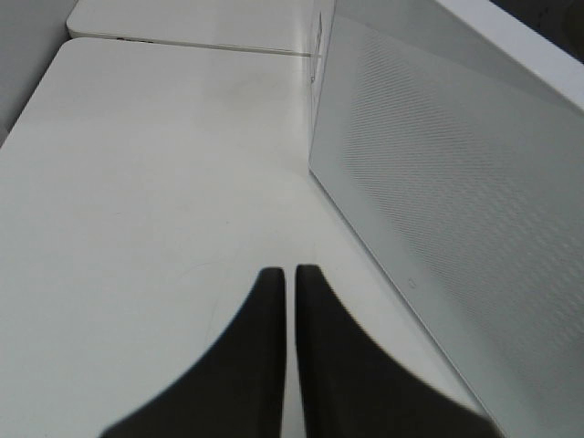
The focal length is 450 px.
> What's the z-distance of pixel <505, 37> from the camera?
23.9 cm, roughly.
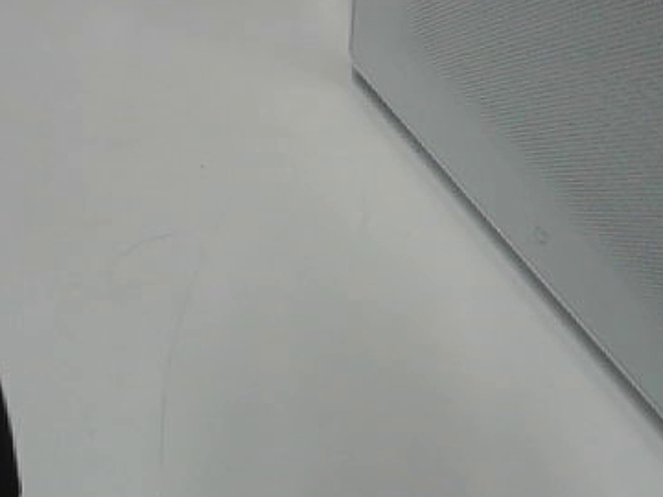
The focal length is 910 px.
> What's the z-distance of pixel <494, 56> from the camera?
40.6 cm, roughly.
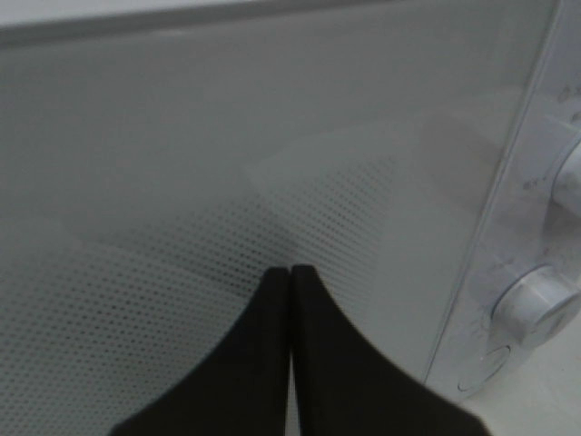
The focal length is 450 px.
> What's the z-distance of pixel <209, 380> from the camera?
7.0 cm, roughly.
